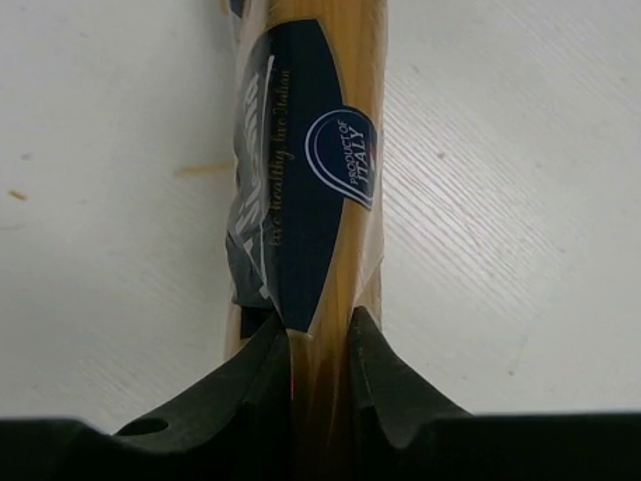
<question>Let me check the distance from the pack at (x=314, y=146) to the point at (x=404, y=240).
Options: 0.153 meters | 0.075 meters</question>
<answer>0.153 meters</answer>
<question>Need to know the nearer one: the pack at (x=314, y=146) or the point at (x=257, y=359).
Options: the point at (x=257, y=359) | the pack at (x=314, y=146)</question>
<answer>the point at (x=257, y=359)</answer>
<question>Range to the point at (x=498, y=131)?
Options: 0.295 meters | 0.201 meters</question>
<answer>0.295 meters</answer>
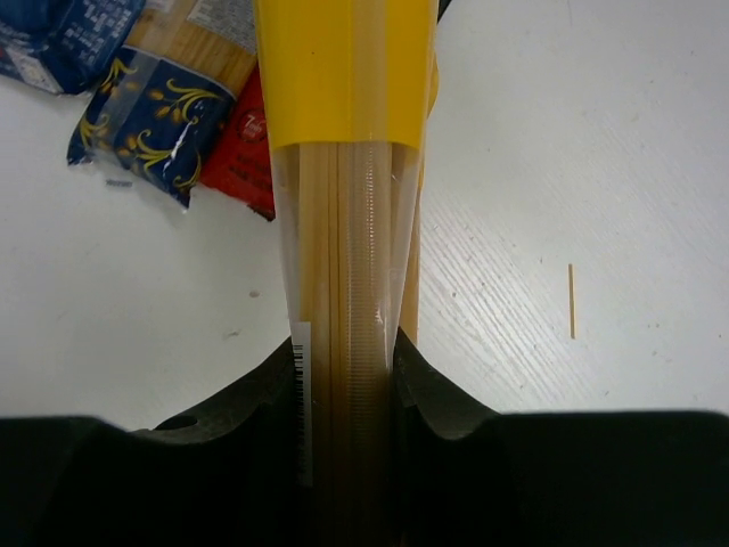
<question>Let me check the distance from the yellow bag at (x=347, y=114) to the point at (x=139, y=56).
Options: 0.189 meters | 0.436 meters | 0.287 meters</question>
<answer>0.189 meters</answer>
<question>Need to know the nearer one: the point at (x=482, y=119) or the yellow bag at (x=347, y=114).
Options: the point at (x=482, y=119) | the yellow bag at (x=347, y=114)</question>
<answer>the yellow bag at (x=347, y=114)</answer>
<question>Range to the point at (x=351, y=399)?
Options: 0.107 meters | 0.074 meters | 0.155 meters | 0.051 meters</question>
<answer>0.107 meters</answer>
